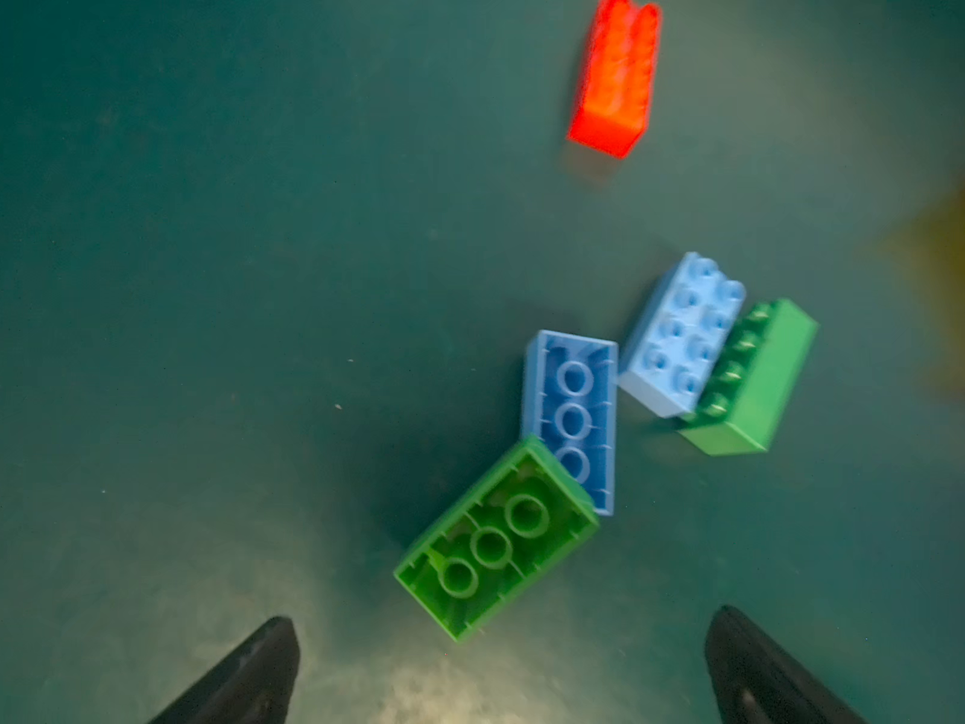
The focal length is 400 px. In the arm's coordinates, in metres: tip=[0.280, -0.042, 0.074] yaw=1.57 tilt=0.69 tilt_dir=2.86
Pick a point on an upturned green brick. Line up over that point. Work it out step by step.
Upturned green brick: pixel (497, 545)
Going straight down, the gripper lands at: (461, 584)
Error right in the picture ≈ 0.012 m
Error up in the picture ≈ 0.012 m
Picture right, in the arm's axes = (cos(yaw), sin(yaw)) = (cos(1.57), sin(1.57)) = (0.001, 1.000)
Picture up, in the arm's axes = (-sin(yaw), cos(yaw)) = (-1.000, 0.001)
Move = error right × picture right + error up × picture up = 0.012 × (0.001, 1.000) + 0.012 × (-1.000, 0.001) = (-0.012, 0.012) m
Target = tip + move = (0.280, -0.042) + (-0.012, 0.012) = (0.268, -0.030) m
Length of the move = √((-0.012)² + 0.012²) = 0.017 m
Lined up already (within 0.02 m)? 0.017 < 0.02, so yes
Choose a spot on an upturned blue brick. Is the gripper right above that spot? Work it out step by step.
Upturned blue brick: pixel (575, 420)
Going straight down, the gripper lands at: (461, 584)
Error right in the picture ≈ 0.046 m
Error up in the picture ≈ 0.054 m
Picture right, in the arm's axes = (cos(yaw), sin(yaw)) = (cos(1.57), sin(1.57)) = (0.001, 1.000)
Picture up, in the arm's axes = (-sin(yaw), cos(yaw)) = (-1.000, 0.001)
Move = error right × picture right + error up × picture up = 0.046 × (0.001, 1.000) + 0.054 × (-1.000, 0.001) = (-0.054, 0.046) m
Target = tip + move = (0.280, -0.042) + (-0.054, 0.046) = (0.226, 0.004) m
Length of the move = √((-0.054)² + 0.046²) = 0.071 m
Lined up (within 0.02 m)? 0.071 ≥ 0.02, so no
